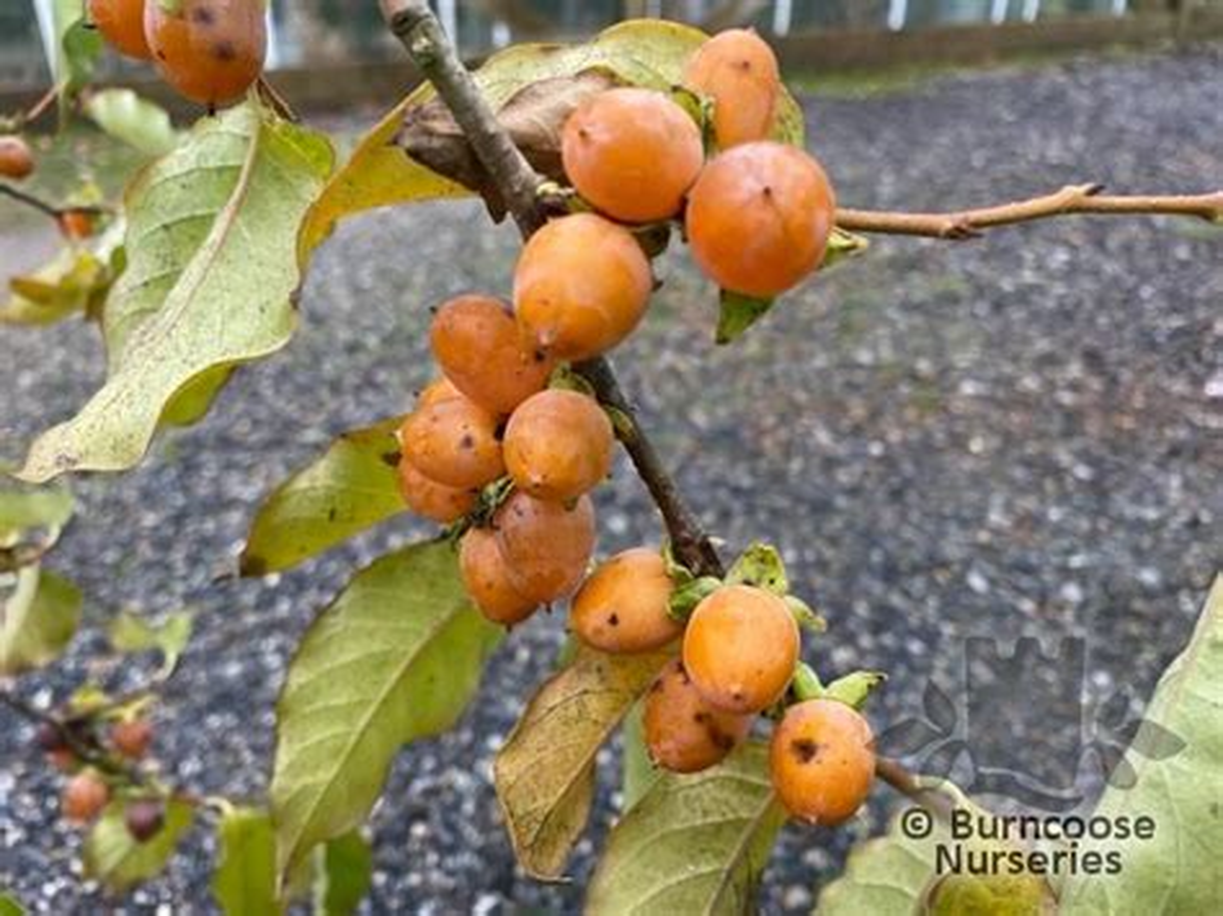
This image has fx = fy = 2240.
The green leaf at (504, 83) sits 31.5 cm from the camera.
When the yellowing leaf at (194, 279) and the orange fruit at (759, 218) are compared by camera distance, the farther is the yellowing leaf.
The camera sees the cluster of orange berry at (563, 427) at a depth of 28.3 cm.
